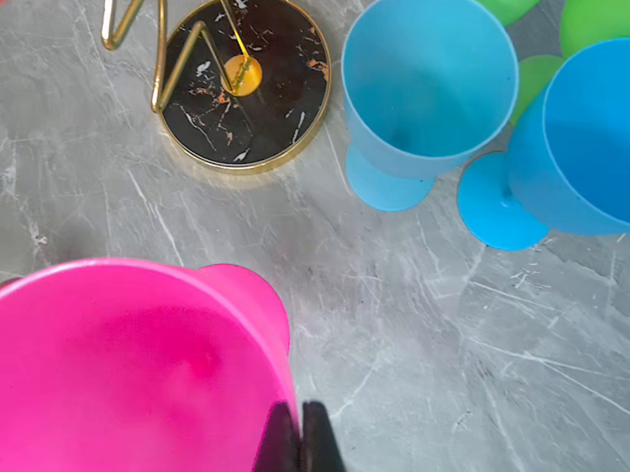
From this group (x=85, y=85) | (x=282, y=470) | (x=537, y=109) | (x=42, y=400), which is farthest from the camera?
(x=85, y=85)

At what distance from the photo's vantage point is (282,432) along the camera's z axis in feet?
0.286

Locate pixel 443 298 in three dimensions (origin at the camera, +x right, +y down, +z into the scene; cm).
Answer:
(9.9, 4.3, 35.6)

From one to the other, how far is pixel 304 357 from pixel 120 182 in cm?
21.0

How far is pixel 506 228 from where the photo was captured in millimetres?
356

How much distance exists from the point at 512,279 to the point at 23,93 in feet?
1.496

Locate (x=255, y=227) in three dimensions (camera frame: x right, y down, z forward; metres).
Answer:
(-0.050, -0.009, 0.369)

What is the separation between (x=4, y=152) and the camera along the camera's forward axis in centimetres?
38.9

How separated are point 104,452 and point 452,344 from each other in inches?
10.64

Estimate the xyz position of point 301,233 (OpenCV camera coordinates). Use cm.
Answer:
(-1.2, -0.4, 36.7)

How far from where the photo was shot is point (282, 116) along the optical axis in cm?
35.7

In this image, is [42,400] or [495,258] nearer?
[42,400]

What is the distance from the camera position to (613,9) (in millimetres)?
215

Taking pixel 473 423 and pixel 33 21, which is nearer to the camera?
pixel 473 423

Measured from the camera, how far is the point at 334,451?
0.083 metres

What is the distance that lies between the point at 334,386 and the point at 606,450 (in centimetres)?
19.3

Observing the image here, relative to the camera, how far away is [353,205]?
36.7cm

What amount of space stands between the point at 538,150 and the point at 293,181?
8.12 inches

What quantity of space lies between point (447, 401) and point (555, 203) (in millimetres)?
184

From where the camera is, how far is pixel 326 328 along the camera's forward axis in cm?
35.9

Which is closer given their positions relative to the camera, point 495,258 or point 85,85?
point 495,258

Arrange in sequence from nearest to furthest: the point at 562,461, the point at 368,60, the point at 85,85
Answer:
the point at 368,60 → the point at 562,461 → the point at 85,85

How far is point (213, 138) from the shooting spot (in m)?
0.358
